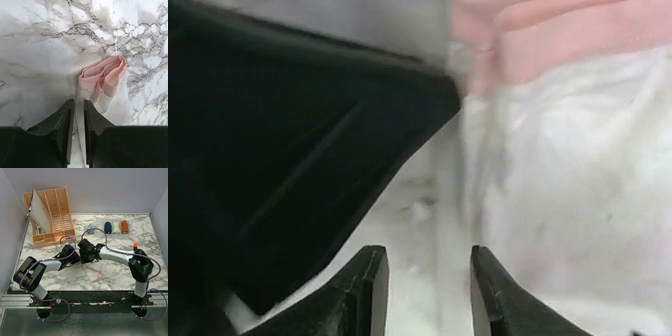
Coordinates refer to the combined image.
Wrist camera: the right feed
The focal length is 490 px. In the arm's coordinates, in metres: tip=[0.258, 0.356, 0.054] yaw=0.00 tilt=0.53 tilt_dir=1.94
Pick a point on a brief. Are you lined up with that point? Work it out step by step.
Brief: pixel (594, 178)
Going straight down, the gripper lands at: (456, 204)
Offset right in the picture ≈ 0.049 m
Offset up in the picture ≈ 0.018 m
Picture right, in the arm's axes = (cos(yaw), sin(yaw)) = (cos(0.00), sin(0.00)) = (1.000, 0.000)
Picture up, in the arm's axes = (-sin(yaw), cos(yaw)) = (0.000, 1.000)
Move = offset right × picture right + offset up × picture up = 0.049 × (1.000, 0.000) + 0.018 × (0.000, 1.000) = (0.049, 0.018) m
Target = tip + move = (0.258, 0.356) + (0.049, 0.018) = (0.307, 0.374) m
Distance to move = √(0.049² + 0.018²) = 0.052 m
Lined up (within 0.02 m)? 0.052 ≥ 0.02, so no
